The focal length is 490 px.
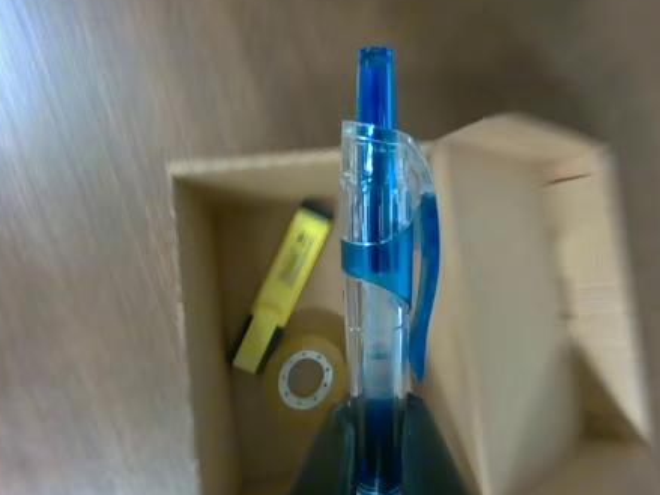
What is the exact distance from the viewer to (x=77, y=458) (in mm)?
330

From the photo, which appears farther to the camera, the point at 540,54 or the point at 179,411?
the point at 540,54

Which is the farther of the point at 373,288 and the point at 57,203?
the point at 57,203

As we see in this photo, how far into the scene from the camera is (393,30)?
36.3cm

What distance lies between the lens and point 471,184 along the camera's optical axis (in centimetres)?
27.1

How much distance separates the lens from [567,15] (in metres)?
0.370

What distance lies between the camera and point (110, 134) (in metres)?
0.351

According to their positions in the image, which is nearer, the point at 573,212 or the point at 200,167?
the point at 200,167

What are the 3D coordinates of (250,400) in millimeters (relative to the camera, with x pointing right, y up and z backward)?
(-52, -102, -332)

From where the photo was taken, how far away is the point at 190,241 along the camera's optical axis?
0.272m

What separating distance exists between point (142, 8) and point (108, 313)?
215 millimetres

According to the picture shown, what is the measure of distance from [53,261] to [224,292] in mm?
114

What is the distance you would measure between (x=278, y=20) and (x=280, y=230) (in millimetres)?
155

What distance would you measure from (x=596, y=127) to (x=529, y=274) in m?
0.150

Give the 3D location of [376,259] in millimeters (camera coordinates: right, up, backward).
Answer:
(9, -2, -88)

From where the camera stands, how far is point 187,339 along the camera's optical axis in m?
0.248

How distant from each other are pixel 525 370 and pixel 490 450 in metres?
0.061

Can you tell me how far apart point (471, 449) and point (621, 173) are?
253 mm

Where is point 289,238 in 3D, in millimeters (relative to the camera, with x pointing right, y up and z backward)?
(-26, 6, -336)

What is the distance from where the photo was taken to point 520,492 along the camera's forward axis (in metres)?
0.258

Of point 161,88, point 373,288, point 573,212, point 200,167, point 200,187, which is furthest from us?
point 161,88

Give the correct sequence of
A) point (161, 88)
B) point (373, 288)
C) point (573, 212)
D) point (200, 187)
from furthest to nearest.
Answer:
1. point (161, 88)
2. point (573, 212)
3. point (200, 187)
4. point (373, 288)

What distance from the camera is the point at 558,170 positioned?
329 millimetres
